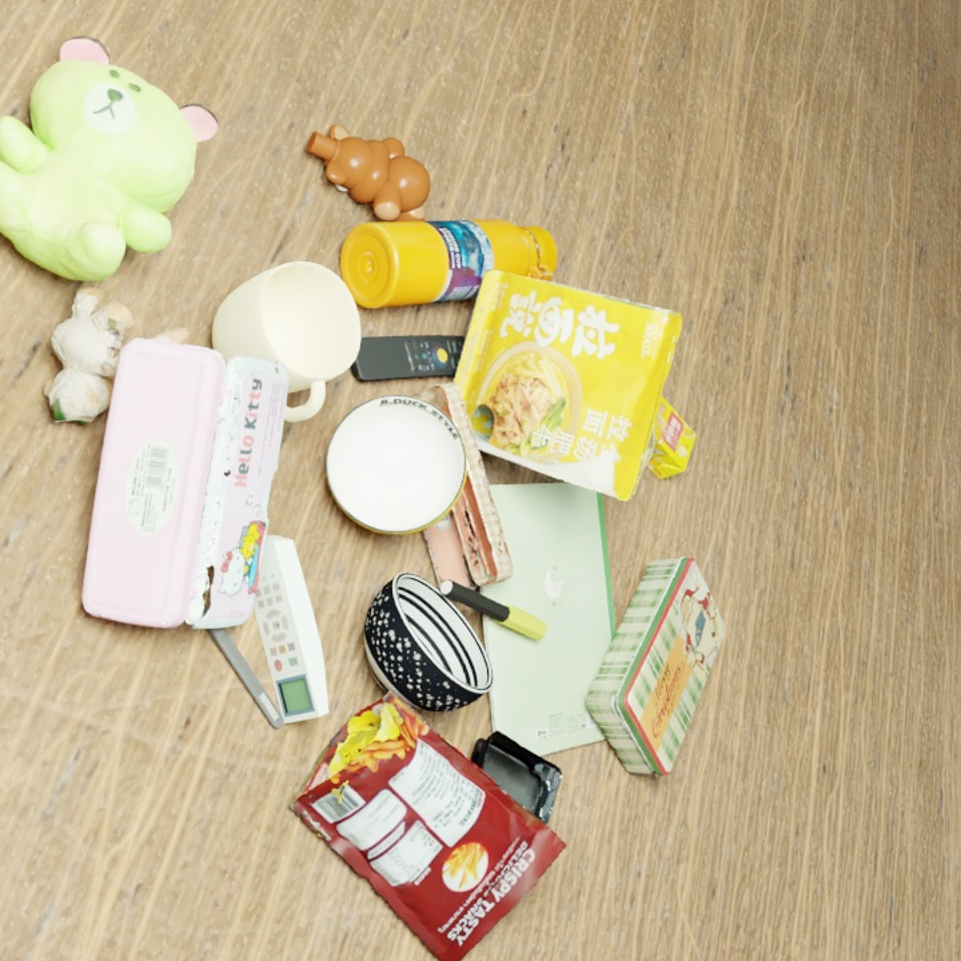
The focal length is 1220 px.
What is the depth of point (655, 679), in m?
1.194
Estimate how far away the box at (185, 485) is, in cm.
87.1
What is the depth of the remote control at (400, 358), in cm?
113.3
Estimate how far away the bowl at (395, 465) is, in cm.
103.9
